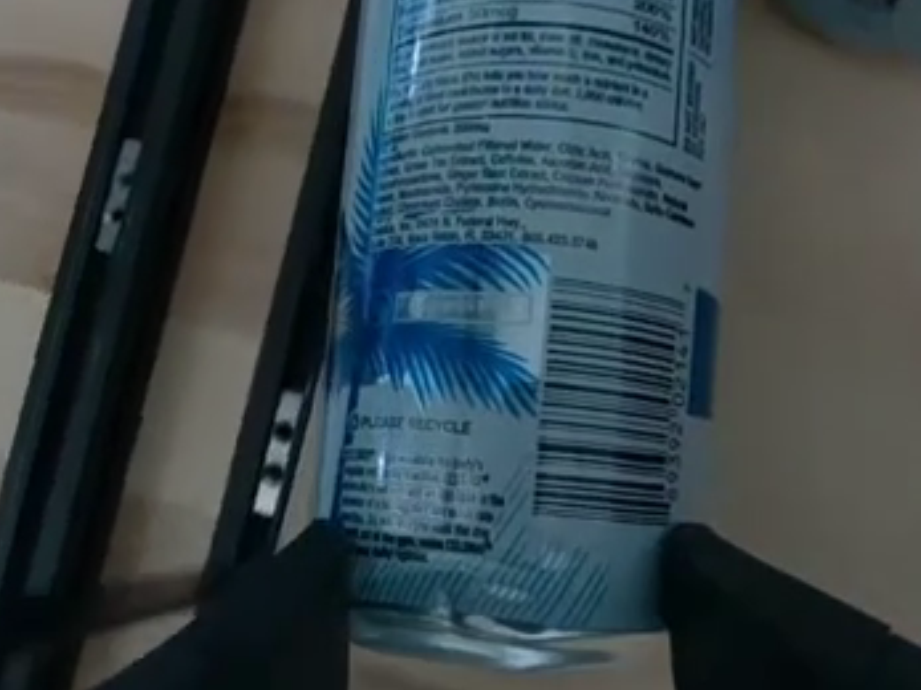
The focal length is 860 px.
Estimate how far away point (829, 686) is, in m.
0.069
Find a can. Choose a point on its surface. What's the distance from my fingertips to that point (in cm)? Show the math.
Where the fingertips would meet: at (526, 571), depth ≈ 11.0 cm
Can: at (532, 200), depth ≈ 10.4 cm
Ahead = object depth − fingertip depth = 10.4 − 11.0 = -0.6 cm
Right of the fingertips ≈ 0.0 cm
Down from the fingertips ≈ -4.6 cm
Straight-line distance = √(ahead² + right² + down²) = √((-0.6)² + 0.0² + (-4.6)²) = 4.6 cm
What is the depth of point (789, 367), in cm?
13.6
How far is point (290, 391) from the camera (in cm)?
16.7
